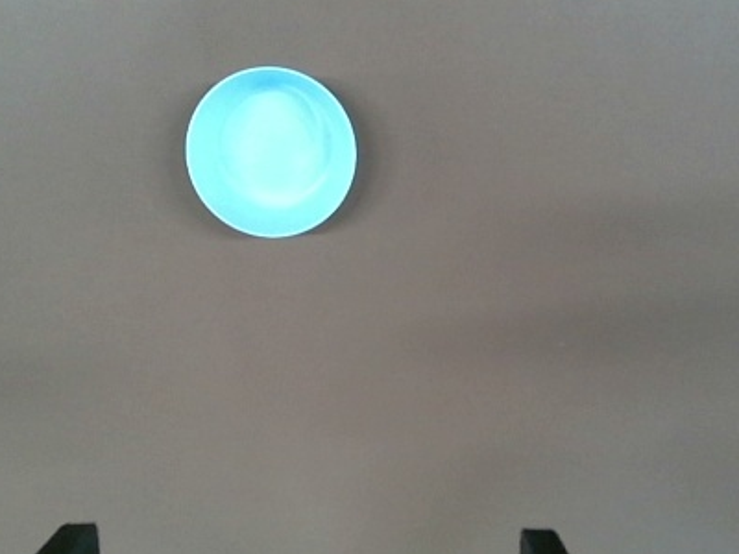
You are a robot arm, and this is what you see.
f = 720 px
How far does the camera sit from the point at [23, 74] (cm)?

52.0 cm

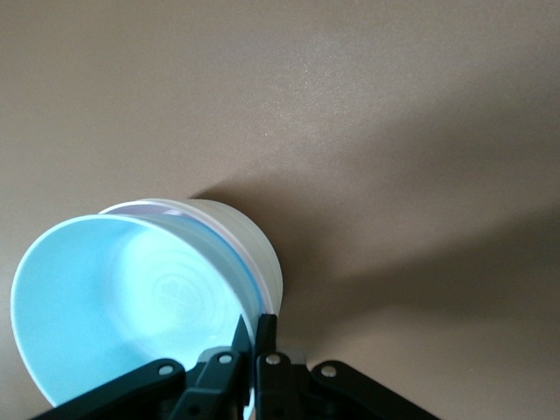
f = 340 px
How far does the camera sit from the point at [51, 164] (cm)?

25.5 cm

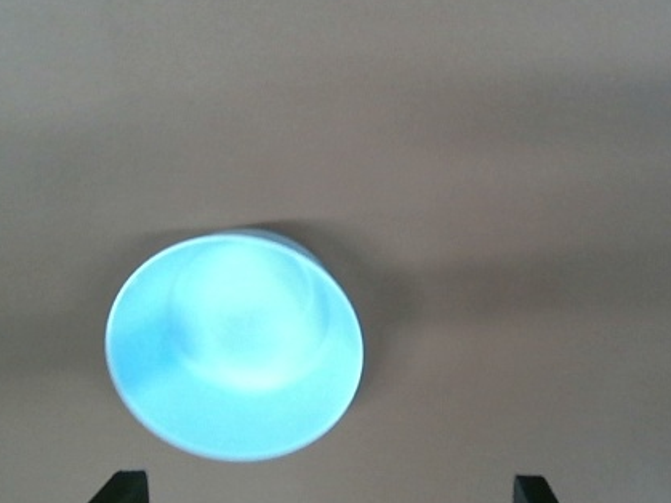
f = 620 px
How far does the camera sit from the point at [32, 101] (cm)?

29.7 cm

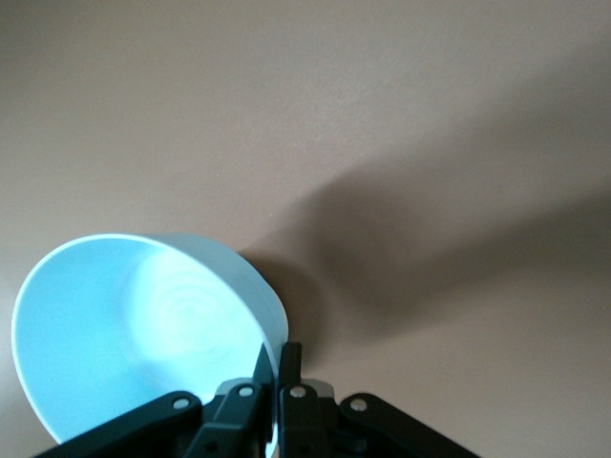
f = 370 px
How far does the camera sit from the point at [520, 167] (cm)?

21.0 cm

